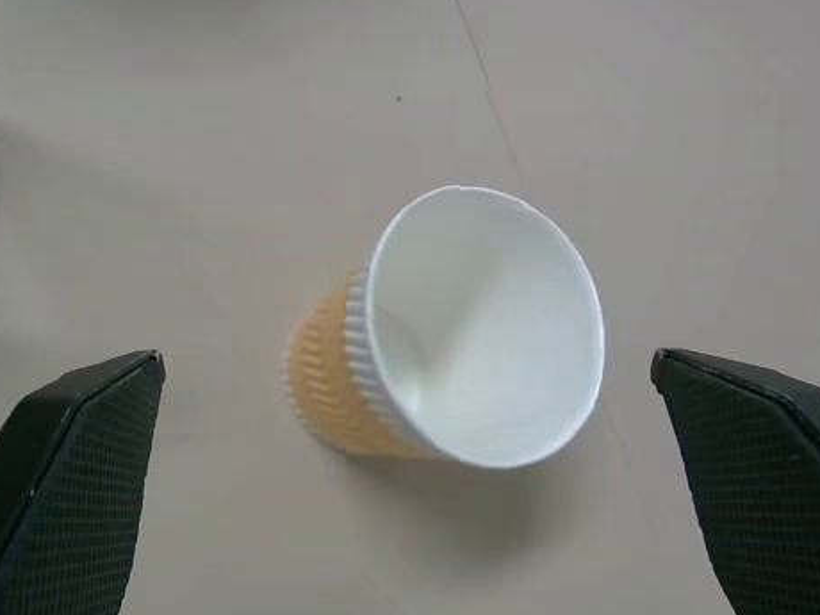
[request] In this image, is the cup at <459, 348> narrower than 6.7 inches? True or false?
[reply] True.
